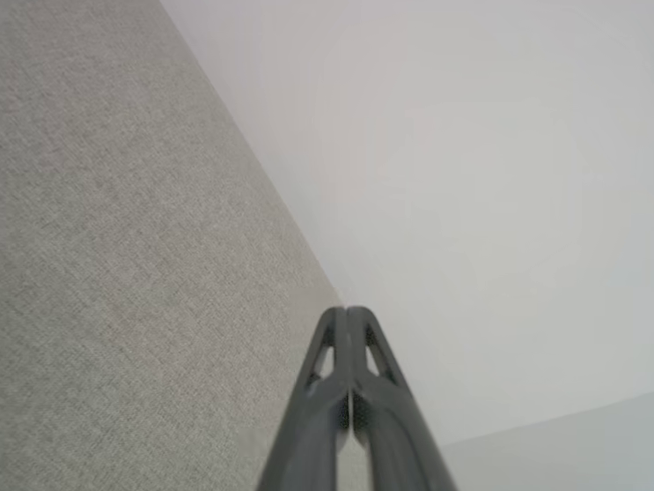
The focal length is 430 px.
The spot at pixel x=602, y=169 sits 545 mm from the camera.
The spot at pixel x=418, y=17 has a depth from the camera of 500 mm.
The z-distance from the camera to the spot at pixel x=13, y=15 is 225 mm.
